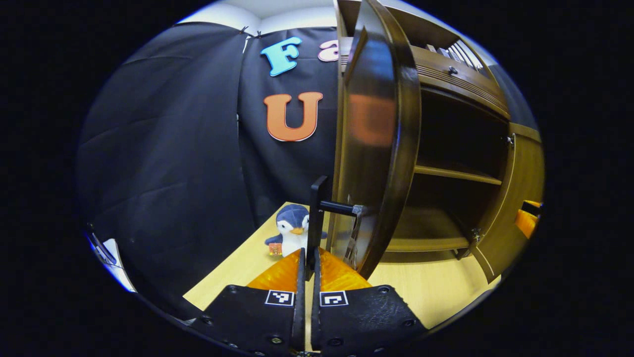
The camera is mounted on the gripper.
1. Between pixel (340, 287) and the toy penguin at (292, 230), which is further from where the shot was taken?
The toy penguin at (292, 230).
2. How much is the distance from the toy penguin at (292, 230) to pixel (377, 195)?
12.7 inches.
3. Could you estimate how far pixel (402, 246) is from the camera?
14.5 inches.
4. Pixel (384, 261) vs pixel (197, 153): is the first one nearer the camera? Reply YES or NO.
YES.
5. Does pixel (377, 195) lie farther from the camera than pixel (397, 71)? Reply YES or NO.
YES.
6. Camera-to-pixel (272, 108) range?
27.2 inches.
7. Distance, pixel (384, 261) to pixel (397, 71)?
20.9 inches.
